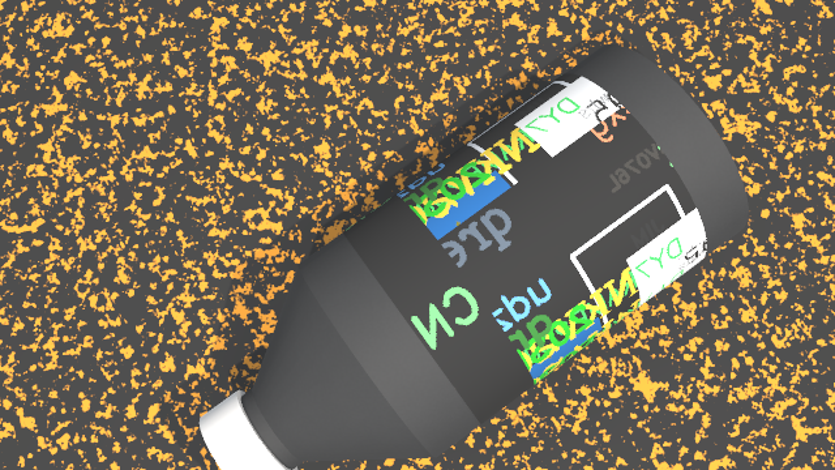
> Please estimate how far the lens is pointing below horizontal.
83 deg
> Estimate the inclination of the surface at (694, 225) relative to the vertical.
47 deg
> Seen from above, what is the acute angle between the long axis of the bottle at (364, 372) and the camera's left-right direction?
36 deg
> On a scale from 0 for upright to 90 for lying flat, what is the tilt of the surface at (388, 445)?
31 deg
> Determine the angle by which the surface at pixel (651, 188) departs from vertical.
77 deg
